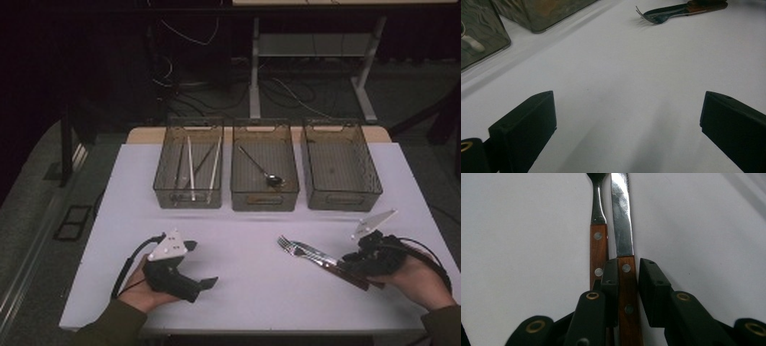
In this photo, does the fork located at x=599, y=245 lie less than 6 centimetres from the point the shot was taken from?
No
Which one is closer to the lens, the spot at pixel x=677, y=188 or the spot at pixel x=605, y=305, in this image?
The spot at pixel x=605, y=305
Report the depth value at the knife located at x=623, y=256. Use centimetres.
9.5 centimetres
Work out how far the spot at pixel x=490, y=336 is from the knife located at x=623, y=256. Use centimetres.
11.3 centimetres
